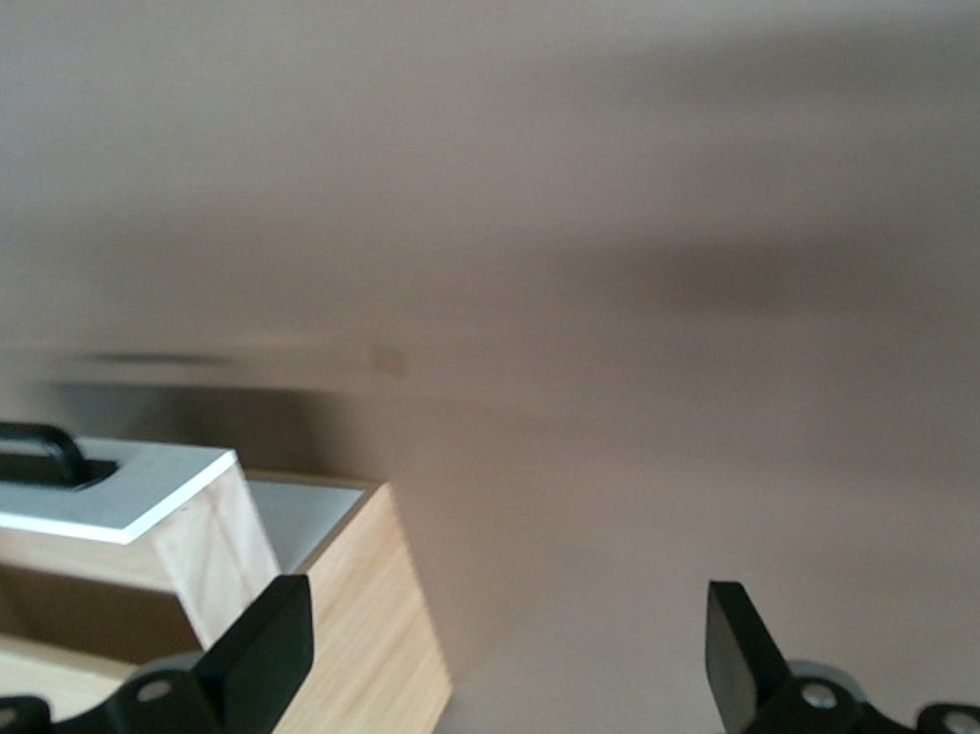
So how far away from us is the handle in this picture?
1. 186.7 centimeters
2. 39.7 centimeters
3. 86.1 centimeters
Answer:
2
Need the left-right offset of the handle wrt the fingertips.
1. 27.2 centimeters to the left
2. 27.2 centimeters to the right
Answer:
1
